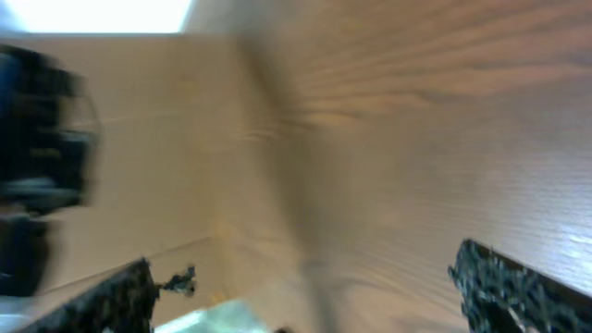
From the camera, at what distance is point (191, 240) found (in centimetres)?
91.2

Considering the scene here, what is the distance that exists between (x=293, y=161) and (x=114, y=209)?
2.122 ft

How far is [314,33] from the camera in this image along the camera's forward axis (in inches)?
12.70

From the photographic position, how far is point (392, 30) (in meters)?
0.239

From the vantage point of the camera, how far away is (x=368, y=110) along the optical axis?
279mm

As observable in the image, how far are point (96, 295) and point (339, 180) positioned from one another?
0.937ft

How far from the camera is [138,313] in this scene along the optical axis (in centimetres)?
8.7

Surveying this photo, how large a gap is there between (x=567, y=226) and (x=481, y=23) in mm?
130

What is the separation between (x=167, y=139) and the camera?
2.872 ft

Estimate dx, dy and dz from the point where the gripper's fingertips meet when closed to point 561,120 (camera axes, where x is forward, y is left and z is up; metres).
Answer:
(0.067, -0.146, 0.059)

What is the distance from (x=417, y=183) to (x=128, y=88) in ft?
2.730

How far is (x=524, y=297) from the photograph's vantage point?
0.063 metres

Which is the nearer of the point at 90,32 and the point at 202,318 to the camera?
the point at 90,32

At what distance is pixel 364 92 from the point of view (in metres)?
0.279

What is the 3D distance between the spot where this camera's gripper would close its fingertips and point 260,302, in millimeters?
645

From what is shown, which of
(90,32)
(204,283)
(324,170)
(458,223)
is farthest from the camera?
(204,283)

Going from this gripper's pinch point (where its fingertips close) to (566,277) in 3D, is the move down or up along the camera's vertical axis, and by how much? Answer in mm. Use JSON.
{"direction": "down", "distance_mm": 32}

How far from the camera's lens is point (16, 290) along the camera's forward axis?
0.905 ft

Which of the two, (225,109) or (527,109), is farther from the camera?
(225,109)

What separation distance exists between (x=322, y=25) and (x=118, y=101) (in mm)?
715

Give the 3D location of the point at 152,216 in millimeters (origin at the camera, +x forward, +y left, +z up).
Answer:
(862, 407, -149)

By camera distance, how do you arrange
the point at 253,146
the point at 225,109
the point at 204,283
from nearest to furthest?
the point at 253,146 < the point at 225,109 < the point at 204,283

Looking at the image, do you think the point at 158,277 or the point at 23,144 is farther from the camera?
the point at 158,277

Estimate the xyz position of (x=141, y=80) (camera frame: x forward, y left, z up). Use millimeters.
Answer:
(836, 426, 238)

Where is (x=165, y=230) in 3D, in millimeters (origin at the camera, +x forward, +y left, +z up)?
(878, 376, -193)

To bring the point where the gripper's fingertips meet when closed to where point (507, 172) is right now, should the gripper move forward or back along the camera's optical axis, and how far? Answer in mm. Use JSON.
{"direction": "forward", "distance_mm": 95}

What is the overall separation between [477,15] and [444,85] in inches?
1.83
